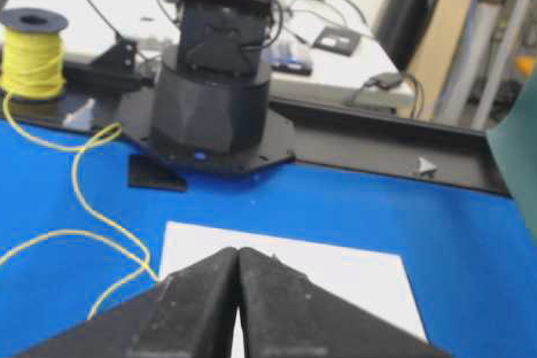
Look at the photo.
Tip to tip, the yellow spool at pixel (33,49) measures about 0.109 m.
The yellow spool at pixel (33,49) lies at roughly 0.838 m from the camera.
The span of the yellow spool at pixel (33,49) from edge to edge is 0.068 m.
